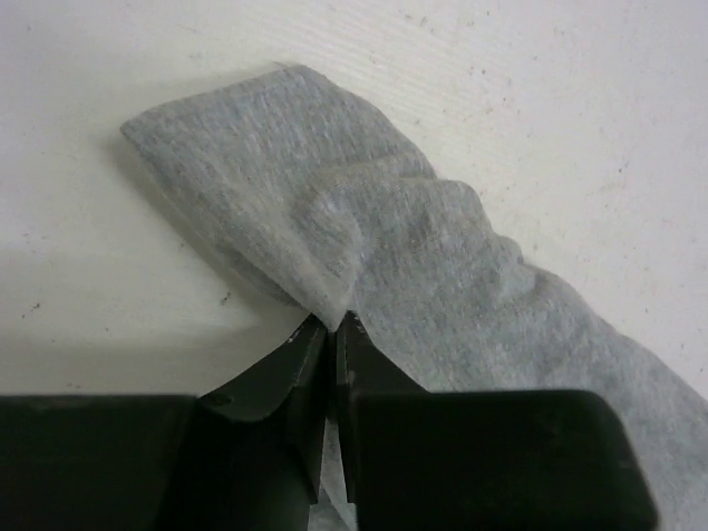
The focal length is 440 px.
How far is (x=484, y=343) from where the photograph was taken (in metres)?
0.179

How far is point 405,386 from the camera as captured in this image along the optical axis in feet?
0.263

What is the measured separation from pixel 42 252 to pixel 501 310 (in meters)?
0.166

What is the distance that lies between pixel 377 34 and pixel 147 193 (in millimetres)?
109

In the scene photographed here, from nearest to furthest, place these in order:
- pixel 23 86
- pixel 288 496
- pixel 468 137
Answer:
1. pixel 288 496
2. pixel 23 86
3. pixel 468 137

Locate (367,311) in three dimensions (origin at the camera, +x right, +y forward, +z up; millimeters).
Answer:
(5, 160, -17)

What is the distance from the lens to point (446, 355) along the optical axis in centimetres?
17.2

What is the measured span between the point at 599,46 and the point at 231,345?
240 millimetres

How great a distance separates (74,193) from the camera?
13.0cm

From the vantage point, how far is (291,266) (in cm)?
14.0

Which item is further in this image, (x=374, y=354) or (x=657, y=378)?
(x=657, y=378)

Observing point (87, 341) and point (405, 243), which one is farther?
point (405, 243)

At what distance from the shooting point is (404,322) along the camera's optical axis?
16.6 centimetres

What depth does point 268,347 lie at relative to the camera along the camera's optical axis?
0.155 m

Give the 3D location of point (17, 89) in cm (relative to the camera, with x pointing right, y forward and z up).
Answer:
(-9.8, 12.4, 5.1)

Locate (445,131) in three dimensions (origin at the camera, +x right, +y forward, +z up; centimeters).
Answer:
(4.0, 19.0, 5.8)

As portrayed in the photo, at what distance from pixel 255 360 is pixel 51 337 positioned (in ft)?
0.206

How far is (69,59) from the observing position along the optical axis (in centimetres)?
13.0

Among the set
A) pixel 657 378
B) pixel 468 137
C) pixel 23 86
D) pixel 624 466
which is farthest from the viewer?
pixel 657 378

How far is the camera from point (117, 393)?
13.6 cm

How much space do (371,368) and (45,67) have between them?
0.428 feet

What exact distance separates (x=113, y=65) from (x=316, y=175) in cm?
7.3

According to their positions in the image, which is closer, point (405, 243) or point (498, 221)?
point (405, 243)
